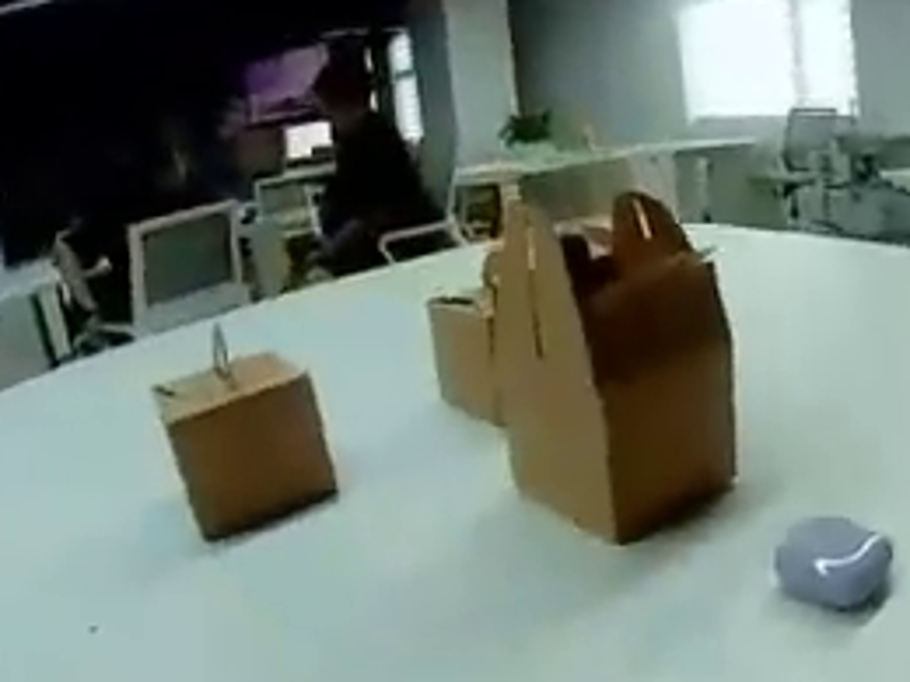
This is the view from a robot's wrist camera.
Which way should the brown paper box at pixel (614, 347) slide to reach the nearer side edge of the photo, right or left?
=> right
Suppose the small box at pixel (246, 435) moved straight down the image without any sideways drift. Would it end up in the right half of the frame?
=> no
If the camera pans left, will the brown paper box at pixel (614, 347) drift toward the middle of the frame?
=> no
